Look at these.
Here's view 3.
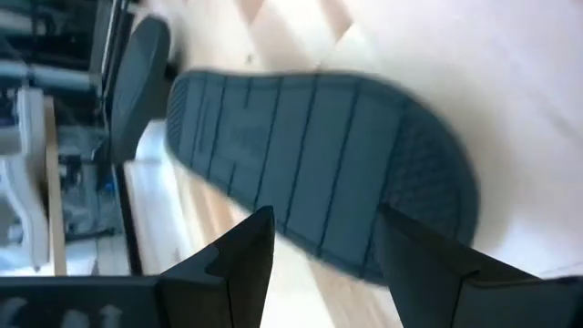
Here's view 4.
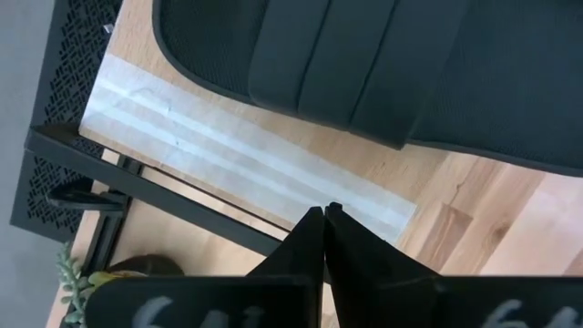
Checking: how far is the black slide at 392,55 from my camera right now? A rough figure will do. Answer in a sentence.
The depth is 0.10 m.

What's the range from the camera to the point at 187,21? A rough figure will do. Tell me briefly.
0.12 m, roughly.

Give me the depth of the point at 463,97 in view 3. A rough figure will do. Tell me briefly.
About 0.15 m.

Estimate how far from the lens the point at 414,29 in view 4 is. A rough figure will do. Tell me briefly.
About 0.10 m from the camera.

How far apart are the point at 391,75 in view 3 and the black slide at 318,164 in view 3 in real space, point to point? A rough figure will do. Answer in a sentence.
They're about 0.07 m apart.

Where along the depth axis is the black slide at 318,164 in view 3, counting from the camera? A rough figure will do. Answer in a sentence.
Its depth is about 0.16 m.

